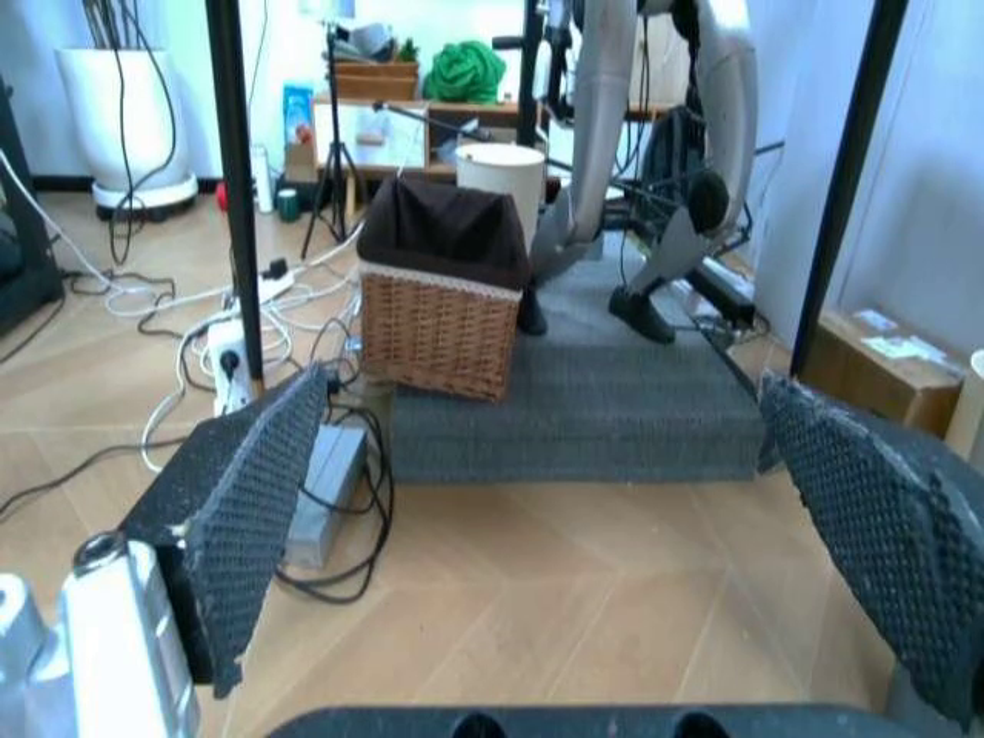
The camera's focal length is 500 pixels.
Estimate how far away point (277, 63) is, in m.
2.32
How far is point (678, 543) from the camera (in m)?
0.91
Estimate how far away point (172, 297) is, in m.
1.58
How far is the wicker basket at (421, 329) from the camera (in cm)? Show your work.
Actual size: about 28.6 cm
Edge pixels: (363, 319), (511, 346)
Apparent size = sqrt((511 - 363)^2 + (346 - 319)^2) = 150 px
Distance = focal length * actual size / apparent size = 500 * 28.6 / 150 = 95.3 cm
